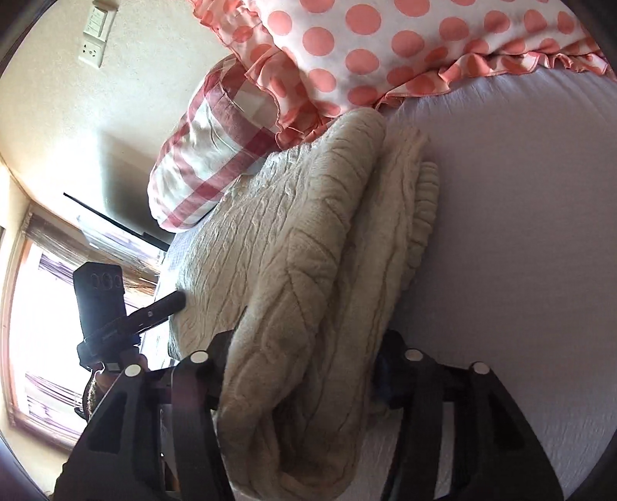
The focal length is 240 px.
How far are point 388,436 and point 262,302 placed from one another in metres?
0.087

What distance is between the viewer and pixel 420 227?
10.8 centimetres

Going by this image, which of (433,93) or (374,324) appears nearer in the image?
(374,324)

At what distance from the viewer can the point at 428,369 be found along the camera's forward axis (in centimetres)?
6.8

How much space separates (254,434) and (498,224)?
0.141 meters

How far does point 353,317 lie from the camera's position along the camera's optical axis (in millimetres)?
85

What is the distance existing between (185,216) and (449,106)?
1.390ft

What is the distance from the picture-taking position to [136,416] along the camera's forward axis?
0.140 feet

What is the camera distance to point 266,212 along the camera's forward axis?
5.85 inches

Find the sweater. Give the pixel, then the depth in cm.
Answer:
(293, 270), 8.1 cm

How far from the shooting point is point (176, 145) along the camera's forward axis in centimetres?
29.9

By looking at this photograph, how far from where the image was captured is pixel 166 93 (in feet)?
1.079

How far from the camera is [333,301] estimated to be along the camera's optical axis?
8.8 centimetres

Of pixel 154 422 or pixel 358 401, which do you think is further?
pixel 358 401

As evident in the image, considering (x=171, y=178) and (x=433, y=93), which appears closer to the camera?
(x=433, y=93)

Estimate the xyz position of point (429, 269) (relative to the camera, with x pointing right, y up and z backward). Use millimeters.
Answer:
(63, -9, -113)

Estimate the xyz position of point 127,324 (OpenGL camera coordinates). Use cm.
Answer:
(-16.1, -6.4, -15.9)

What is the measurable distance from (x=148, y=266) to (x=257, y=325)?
317.8 cm
